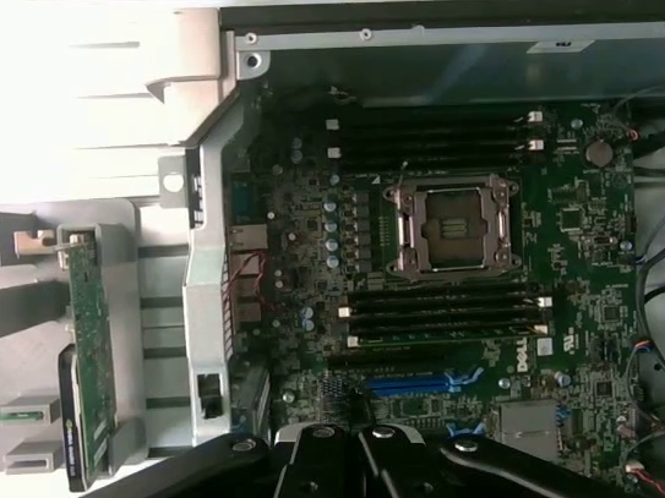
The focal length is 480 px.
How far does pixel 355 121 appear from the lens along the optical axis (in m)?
0.355

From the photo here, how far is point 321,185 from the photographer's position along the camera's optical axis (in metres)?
0.358

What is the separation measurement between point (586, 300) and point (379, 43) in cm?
27.2

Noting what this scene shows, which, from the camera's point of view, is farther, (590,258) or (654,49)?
(590,258)

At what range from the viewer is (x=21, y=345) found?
1.188 ft

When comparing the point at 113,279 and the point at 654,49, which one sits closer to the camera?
the point at 654,49

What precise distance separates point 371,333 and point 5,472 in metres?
0.309

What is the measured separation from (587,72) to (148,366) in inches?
14.67

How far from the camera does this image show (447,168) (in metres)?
0.362

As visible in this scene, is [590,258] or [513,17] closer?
[513,17]

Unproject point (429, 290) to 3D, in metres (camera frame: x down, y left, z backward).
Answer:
(0.031, -0.072, -0.362)

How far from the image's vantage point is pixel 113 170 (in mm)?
367

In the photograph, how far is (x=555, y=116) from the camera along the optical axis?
36.7 centimetres

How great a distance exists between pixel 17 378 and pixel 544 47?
0.423 meters

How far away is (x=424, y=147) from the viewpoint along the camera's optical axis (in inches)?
14.18

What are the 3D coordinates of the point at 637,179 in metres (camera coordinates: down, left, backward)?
(-0.056, -0.242, -0.384)

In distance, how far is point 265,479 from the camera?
97 millimetres

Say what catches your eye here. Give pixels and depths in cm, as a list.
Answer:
- gpu (91, 340): 31.1 cm
